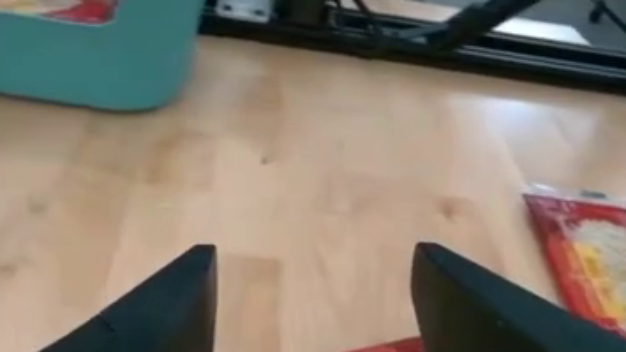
Pixel (64, 157) is at a depth of thirty-six centimetres.
Pixel (81, 252) is at a depth of thirty centimetres.
Pixel (231, 317) is at a depth of twenty-nine centimetres.
Measured in 3D, the distance from pixel (81, 252) to pixel (267, 275) is ten centimetres.
The camera sees pixel (392, 270) at a depth of thirty-four centimetres.
The Euclidean distance from pixel (64, 157) to pixel (284, 131) measures sixteen centimetres.
The z-distance from the camera to pixel (284, 131) is forty-three centimetres.
